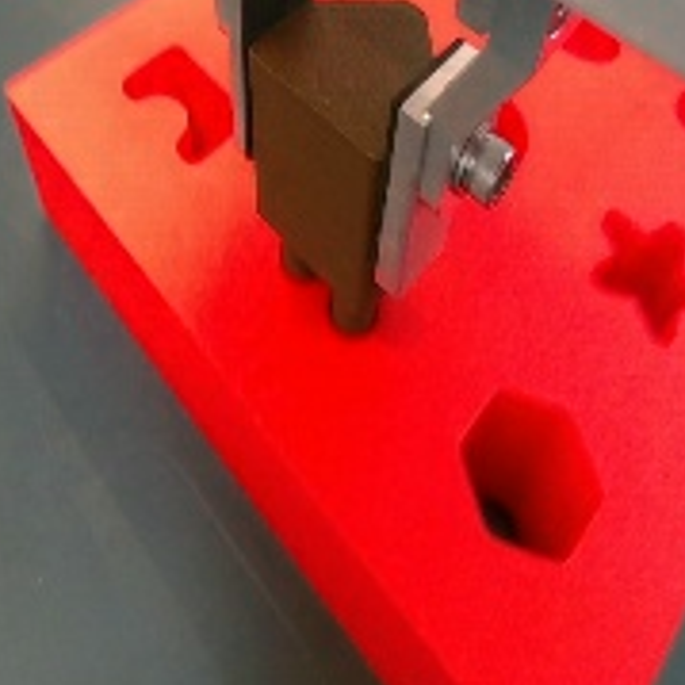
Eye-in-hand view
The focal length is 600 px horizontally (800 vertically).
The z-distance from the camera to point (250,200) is 18.5 centimetres.
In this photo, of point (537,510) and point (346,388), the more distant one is point (537,510).
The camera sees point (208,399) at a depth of 17.9 centimetres.
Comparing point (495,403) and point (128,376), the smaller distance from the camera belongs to point (495,403).
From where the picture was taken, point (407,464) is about 15.4 centimetres away.
